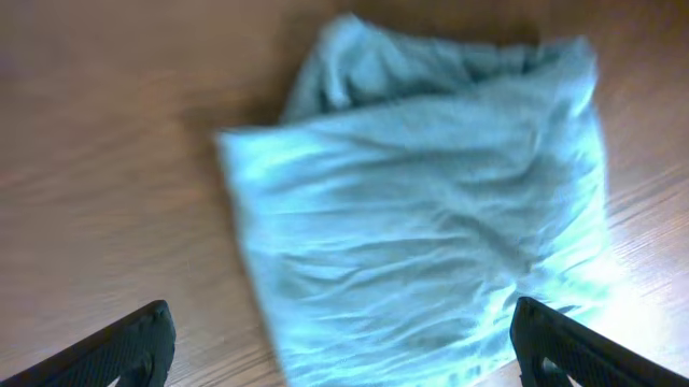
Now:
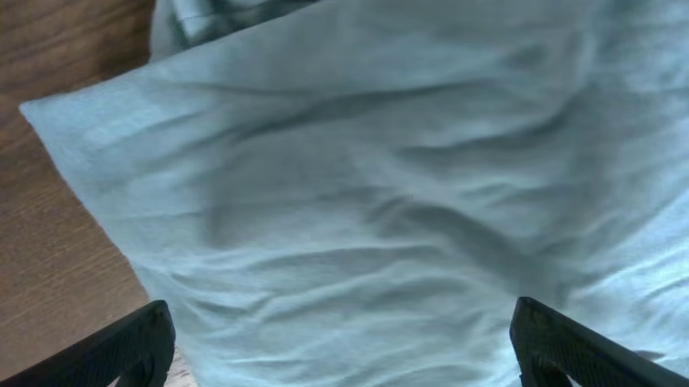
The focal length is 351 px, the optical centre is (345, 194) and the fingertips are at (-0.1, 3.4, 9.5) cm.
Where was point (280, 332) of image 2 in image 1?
[358, 296]
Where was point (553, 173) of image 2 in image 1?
[524, 200]
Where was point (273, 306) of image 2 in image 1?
[357, 277]
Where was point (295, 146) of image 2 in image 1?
[394, 176]
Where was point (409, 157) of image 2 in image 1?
[455, 186]
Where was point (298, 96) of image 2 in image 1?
[399, 148]
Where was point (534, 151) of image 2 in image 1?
[515, 188]
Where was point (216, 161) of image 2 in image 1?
[348, 181]
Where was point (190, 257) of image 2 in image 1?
[311, 241]
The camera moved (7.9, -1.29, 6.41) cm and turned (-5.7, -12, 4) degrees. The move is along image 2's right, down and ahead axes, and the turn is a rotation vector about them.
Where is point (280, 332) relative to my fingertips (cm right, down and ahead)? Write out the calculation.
In image 1: (358, 296)
Lens distortion: small
Without the rotation = (358, 296) rotated by (5.7, 12, -4) degrees = (438, 258)
Shift in x = 438 - 280 = 158 px
Pixels from centre = 438 - 345 = 93 px
Depth = (focal length · move right - pixels from centre · move ahead) / shift = (351 · 7.9 - 93 · 6.41) / 158 = (2772.9 - 596.13) / 158 = 2176.77 / 158 = 13.8 cm
Right of the camera = (x - centre x) · depth / focal length = (280 - 345) · 13.8 / 351 = -2.6 cm
Down from the camera = (y - centre y) · depth / focal length = (332 - 194) · 13.8 / 351 = 5.4 cm
From the fingertips = (right, down, depth) - fingertips = (-2.6, 5.4, 13.8) - (-0.1, 3.4, 9.5) = (-2.5, 2.0, 4.3) cm
Would closing now pinch that exact spot? no
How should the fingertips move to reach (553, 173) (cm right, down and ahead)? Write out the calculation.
In image 1: (524, 200)
Lens distortion: small
Without the rotation = (524, 200) rotated by (5.7, 12, -4) degrees = (629, 146)
Shift in x = 629 - 553 = 76 px
Pixels from centre = 629 - 345 = 284 px
Depth = (focal length · move right - pixels from centre · move ahead) / shift = (351 · 7.9 - 284 · 6.41) / 76 = (2772.9 - 1820.44) / 76 = 952.46 / 76 = 12.5 cm
Right of the camera = (x - centre x) · depth / focal length = (553 - 345) · 12.5 / 351 = 7.4 cm
Down from the camera = (y - centre y) · depth / focal length = (173 - 194) · 12.5 / 351 = -0.7 cm
From the fingertips = (right, down, depth) - fingertips = (7.4, -0.7, 12.5) - (-0.1, 3.4, 9.5) = (7.5, -4.1, 3.0) cm
Would closing now pinch that exact spot? no
